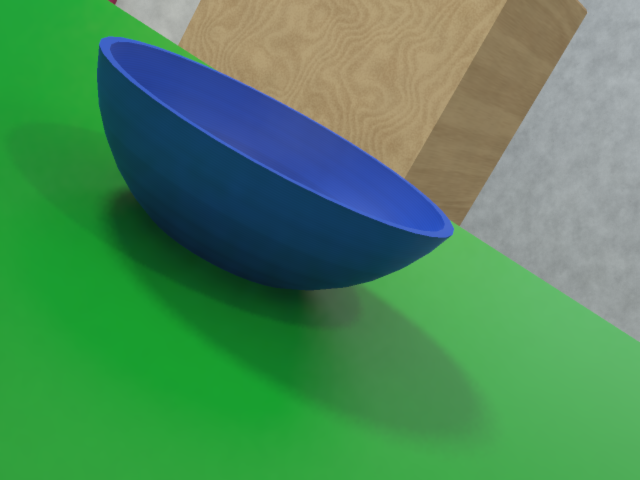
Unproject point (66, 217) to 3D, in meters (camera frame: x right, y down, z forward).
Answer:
(-0.062, -0.005, 0.247)

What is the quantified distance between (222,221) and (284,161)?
0.301 feet

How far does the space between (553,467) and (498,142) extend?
4.604 feet

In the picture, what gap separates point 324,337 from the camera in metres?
0.26

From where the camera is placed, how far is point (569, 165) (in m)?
3.75

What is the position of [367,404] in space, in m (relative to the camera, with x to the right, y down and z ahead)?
(0.011, 0.038, 0.237)

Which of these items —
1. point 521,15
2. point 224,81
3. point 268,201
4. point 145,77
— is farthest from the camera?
point 521,15

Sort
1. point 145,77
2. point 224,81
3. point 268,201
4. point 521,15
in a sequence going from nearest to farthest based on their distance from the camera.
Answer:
point 268,201 < point 145,77 < point 224,81 < point 521,15

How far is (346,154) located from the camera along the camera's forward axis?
1.099ft

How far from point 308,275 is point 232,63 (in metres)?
1.25

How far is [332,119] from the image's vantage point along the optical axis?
1.41 m

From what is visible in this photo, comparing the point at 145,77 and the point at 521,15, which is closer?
the point at 145,77

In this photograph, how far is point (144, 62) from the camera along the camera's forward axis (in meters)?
0.30

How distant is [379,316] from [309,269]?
56 mm

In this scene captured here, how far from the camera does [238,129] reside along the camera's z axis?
333 millimetres

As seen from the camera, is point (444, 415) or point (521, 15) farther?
point (521, 15)

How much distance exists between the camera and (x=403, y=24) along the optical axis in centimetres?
136.4

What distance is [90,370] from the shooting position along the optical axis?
7.21 inches

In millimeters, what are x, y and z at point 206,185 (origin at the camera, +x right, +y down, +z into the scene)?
(-27, -13, 241)

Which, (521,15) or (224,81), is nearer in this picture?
(224,81)

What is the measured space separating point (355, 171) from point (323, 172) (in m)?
0.01

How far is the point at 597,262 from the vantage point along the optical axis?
11.823ft

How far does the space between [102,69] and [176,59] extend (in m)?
0.06
